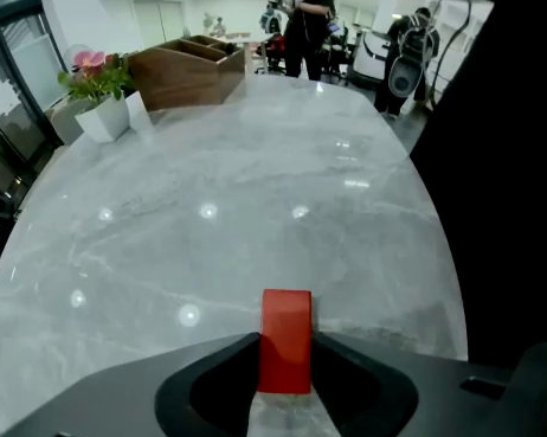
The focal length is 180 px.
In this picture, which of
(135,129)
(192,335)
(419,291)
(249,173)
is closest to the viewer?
(192,335)

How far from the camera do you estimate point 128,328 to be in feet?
0.326

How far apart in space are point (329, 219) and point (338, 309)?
0.080m

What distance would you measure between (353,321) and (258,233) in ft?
0.336

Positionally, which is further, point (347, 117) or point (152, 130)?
point (347, 117)

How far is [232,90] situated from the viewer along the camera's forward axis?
13.32 inches

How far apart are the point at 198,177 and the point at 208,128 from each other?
105mm

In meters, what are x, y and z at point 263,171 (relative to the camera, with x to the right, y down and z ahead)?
(-0.011, -0.052, 0.194)

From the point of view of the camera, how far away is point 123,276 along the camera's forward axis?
0.122 meters

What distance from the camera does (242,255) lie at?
0.138 metres

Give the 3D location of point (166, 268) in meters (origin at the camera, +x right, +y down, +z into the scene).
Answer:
(-0.087, 0.038, 0.129)

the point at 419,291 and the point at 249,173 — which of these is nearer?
the point at 419,291

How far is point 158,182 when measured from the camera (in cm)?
18.3

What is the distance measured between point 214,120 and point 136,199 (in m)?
0.168

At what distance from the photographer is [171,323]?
105mm

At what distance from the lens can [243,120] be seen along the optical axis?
26.1 cm

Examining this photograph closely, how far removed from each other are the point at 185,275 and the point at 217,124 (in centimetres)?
22.2

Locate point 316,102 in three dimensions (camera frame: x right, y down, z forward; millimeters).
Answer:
(80, -228, 320)

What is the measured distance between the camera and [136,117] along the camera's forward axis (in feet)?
0.943

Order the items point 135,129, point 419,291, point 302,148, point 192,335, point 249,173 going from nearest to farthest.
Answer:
point 192,335 → point 419,291 → point 249,173 → point 302,148 → point 135,129

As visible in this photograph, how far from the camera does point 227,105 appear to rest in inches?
11.53

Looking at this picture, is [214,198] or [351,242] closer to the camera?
[351,242]

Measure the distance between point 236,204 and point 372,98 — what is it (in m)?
3.439
